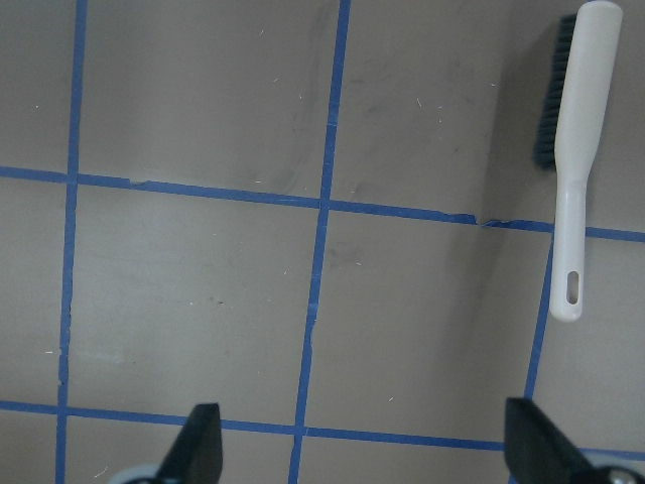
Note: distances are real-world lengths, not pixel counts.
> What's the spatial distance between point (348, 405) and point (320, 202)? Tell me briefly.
Just about 0.217 meters.
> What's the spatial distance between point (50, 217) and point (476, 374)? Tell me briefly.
Just about 0.460 meters.
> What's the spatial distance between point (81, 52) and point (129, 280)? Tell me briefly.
Just about 0.220 meters.
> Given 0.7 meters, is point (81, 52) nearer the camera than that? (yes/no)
Yes.
